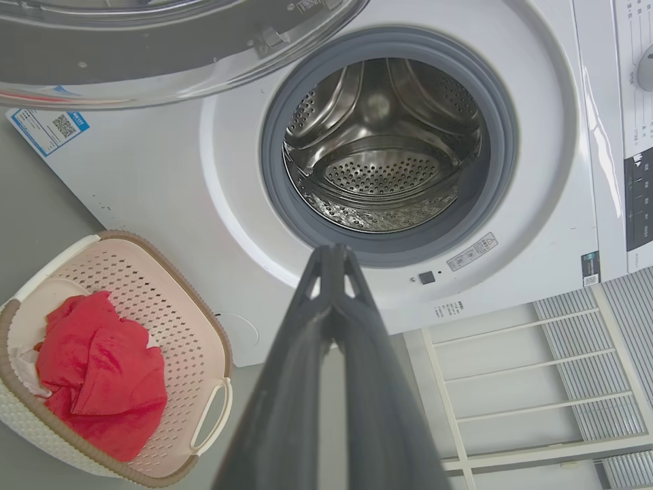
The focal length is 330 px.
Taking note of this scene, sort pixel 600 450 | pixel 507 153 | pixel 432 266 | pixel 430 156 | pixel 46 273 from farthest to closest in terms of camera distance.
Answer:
pixel 600 450, pixel 430 156, pixel 432 266, pixel 507 153, pixel 46 273

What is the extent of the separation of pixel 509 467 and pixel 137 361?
1.633 m

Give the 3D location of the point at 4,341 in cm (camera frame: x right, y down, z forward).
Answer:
(-29.5, 8.9, 30.6)

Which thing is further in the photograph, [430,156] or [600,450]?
[600,450]

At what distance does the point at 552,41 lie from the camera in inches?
13.34

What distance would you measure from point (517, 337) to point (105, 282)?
1.660m

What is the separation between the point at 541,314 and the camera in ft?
4.954

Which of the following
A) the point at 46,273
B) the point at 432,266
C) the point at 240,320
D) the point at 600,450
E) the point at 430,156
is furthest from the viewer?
the point at 600,450

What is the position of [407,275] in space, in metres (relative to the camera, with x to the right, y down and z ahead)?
(0.137, 0.052, 0.567)

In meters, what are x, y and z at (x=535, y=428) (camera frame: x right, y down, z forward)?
(0.899, 0.792, 1.401)

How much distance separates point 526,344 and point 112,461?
165.0 cm

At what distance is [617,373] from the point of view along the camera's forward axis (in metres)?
1.273

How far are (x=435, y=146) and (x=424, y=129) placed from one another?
0.159ft

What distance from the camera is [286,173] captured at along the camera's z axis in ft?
1.673

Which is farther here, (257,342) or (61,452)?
(257,342)

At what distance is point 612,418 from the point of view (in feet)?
4.078

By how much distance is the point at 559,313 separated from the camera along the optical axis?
1.460 metres

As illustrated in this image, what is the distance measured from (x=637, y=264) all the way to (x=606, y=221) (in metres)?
0.108

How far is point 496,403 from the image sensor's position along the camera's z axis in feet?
4.992

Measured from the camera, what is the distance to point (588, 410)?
1.298 m

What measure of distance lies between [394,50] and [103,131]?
40.6 centimetres

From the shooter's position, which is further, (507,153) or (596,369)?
(596,369)

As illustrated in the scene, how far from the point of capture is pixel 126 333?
501mm
